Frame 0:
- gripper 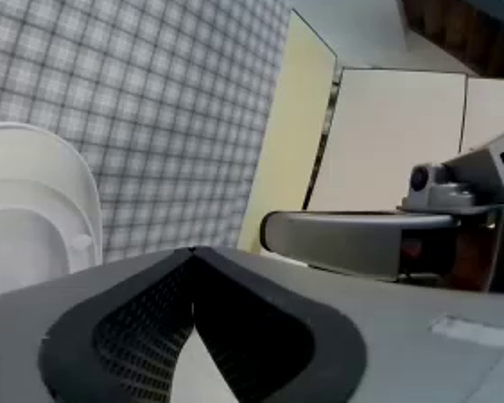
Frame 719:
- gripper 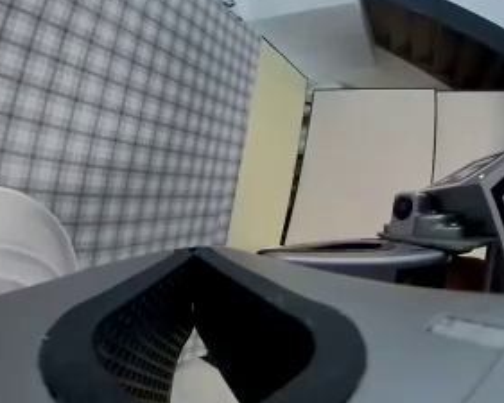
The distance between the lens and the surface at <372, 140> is 6.2 ft.
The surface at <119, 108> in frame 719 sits 2.2 ft from the camera.
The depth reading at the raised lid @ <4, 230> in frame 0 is 1.3 ft.
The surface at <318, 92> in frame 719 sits 6.6 ft from the camera.
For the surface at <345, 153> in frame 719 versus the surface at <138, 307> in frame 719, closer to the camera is the surface at <138, 307> in frame 719.
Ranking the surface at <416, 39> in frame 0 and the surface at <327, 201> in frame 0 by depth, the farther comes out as the surface at <416, 39> in frame 0.
